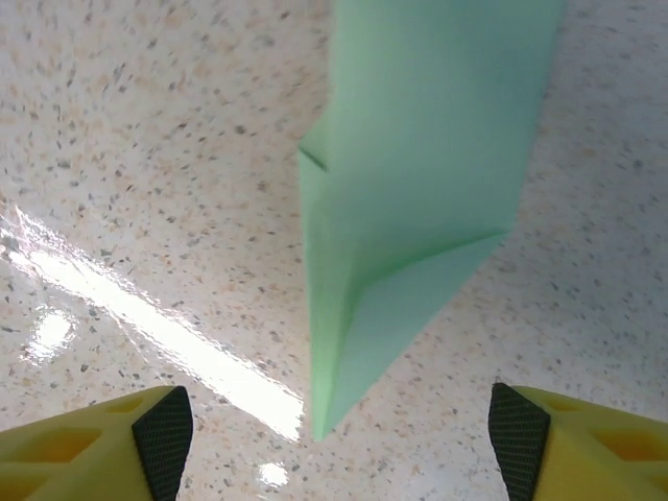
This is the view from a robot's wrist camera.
[request] Say the depth of the plane at (418,188). Roughly is fine.
[reply] 18 centimetres
[request] point (495,476) vs point (414,37), which is further away
[reply] point (495,476)
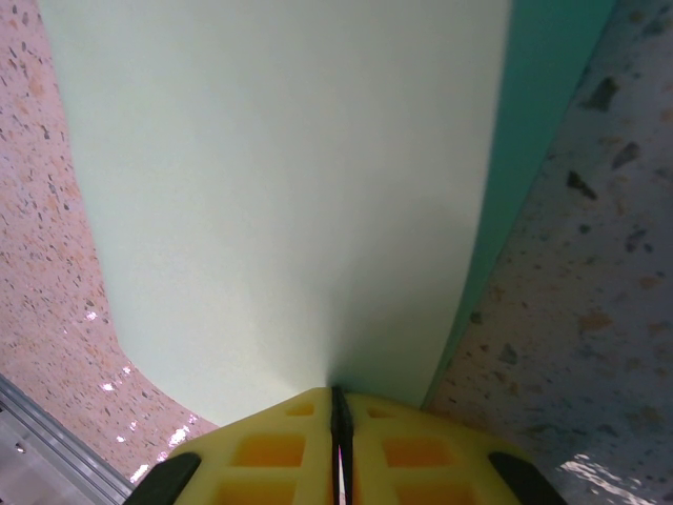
[request] Say the depth of point (241,215). Roughly is fine.
[reply] 8 centimetres
[request] point (59,189) vs point (549,356), which is further away
[reply] point (59,189)
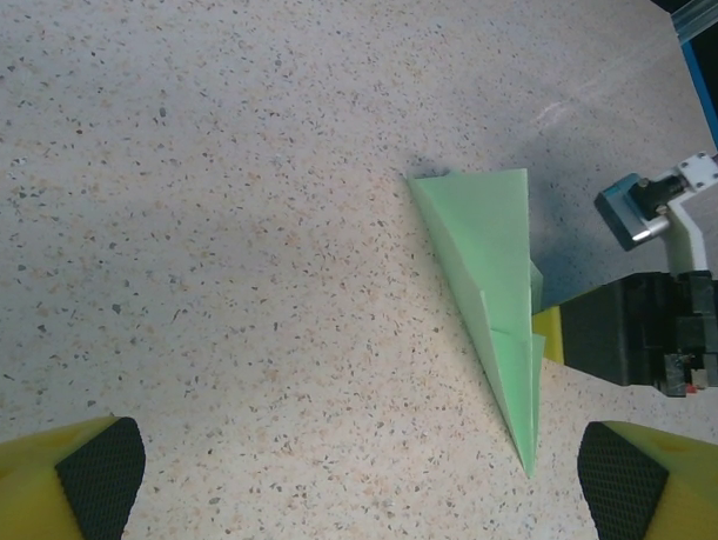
[request] Say the depth of the paper plane at (495,287). Roughly is fine.
[reply] 28 centimetres
[request] point (669,34) vs point (5,173), which is further away
[reply] point (669,34)
